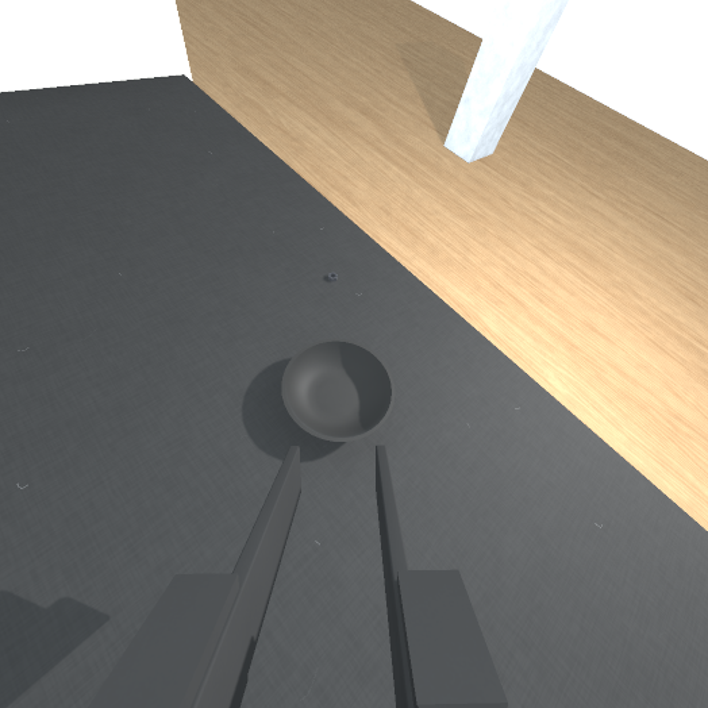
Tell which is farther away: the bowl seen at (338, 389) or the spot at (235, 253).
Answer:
the spot at (235, 253)
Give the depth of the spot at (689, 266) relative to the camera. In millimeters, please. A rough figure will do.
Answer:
1846 mm
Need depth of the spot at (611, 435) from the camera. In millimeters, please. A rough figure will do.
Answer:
1134 mm
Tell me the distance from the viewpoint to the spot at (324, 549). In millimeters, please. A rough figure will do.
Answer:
229 mm
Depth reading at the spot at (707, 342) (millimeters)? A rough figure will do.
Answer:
1504 mm
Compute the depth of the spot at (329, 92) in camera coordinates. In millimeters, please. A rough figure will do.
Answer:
2254 mm
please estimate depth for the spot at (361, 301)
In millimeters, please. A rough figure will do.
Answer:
361 mm
